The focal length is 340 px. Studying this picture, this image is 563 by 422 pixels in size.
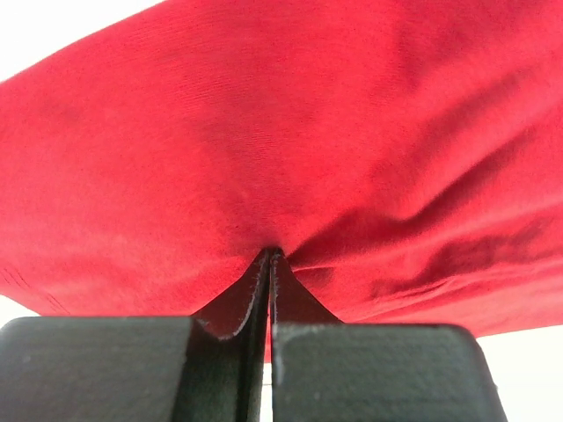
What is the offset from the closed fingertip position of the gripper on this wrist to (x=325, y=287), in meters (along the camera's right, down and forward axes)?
(0.026, 0.010, 0.011)

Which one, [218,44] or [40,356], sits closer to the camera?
[40,356]

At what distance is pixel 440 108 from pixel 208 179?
0.082 metres

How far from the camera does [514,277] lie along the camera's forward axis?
0.506 feet

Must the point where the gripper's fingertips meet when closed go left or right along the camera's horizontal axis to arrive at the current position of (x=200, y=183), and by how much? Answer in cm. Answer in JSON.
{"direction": "left", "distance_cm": 2.5}

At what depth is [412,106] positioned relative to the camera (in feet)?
0.350

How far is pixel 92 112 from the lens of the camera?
0.112m

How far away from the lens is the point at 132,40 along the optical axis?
97 millimetres

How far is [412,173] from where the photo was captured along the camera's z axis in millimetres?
120

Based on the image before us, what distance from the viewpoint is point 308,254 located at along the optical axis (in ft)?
0.475

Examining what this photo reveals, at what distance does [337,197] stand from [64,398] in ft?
0.362

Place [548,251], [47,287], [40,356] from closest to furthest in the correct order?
[40,356] → [548,251] → [47,287]

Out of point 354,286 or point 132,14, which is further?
point 354,286

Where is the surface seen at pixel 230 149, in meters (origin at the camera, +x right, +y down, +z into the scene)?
(-0.020, -0.023, 0.121)

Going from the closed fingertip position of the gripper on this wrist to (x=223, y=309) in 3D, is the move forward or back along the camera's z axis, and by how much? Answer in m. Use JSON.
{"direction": "back", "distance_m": 0.062}

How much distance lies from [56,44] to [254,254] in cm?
9.8

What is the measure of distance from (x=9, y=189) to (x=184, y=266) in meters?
0.072

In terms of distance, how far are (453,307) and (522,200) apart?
0.240 ft

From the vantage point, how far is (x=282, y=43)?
9.8cm

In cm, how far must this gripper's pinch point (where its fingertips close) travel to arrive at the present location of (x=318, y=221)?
3.2

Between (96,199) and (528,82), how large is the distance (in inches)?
5.93

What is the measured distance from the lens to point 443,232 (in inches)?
5.22

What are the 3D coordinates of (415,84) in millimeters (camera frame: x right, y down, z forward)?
(39, -39, 102)

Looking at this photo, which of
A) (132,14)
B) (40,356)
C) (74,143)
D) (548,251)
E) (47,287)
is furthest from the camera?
(47,287)

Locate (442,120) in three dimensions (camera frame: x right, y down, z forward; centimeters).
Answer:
(4.9, -2.9, 10.8)

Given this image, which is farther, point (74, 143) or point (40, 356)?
point (74, 143)

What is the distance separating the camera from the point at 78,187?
0.128 meters
